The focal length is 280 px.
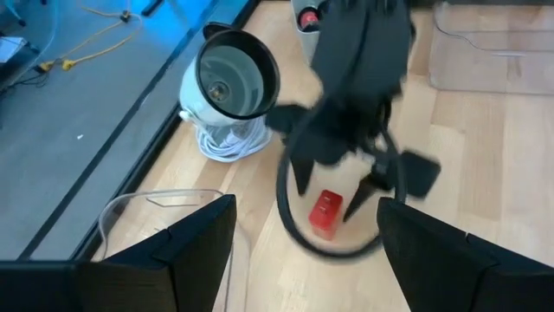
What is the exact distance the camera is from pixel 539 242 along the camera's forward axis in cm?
31.7

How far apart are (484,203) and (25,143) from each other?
265.1 centimetres

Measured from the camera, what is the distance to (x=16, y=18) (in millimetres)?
2968

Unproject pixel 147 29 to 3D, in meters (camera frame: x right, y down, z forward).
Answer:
(-1.173, -1.155, 2.470)

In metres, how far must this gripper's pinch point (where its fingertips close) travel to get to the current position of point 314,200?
0.298

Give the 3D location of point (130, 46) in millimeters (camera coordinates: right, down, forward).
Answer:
(-1275, -961, 2372)

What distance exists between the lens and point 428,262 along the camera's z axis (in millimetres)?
75

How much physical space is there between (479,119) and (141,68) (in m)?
2.336

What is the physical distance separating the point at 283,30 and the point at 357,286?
20.92 inches

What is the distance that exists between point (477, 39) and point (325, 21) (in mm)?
457

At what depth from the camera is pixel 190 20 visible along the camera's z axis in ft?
7.846

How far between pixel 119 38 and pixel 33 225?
1706mm

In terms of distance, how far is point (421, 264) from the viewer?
0.256ft

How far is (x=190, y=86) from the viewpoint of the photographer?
0.345 meters

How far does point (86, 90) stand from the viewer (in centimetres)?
217.2

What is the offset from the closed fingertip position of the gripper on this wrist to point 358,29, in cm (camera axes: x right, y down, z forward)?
(4.1, -10.2, 6.9)

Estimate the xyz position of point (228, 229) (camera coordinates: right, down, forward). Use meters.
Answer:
(-0.017, 0.024, 0.096)

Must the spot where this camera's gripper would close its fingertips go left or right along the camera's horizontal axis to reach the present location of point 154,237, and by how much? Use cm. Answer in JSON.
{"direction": "left", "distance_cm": 4.1}

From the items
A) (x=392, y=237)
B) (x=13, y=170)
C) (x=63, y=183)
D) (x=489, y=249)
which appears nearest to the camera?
(x=489, y=249)

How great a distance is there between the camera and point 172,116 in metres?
0.532

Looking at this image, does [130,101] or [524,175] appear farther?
[130,101]

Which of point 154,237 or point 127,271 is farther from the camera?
point 154,237

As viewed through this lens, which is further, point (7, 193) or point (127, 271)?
point (7, 193)

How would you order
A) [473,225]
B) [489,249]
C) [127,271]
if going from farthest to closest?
1. [473,225]
2. [489,249]
3. [127,271]

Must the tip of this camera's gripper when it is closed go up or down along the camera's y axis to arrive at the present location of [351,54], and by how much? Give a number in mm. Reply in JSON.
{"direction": "up", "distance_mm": 87}

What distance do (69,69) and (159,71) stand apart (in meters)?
0.947

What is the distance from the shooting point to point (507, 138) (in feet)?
1.272
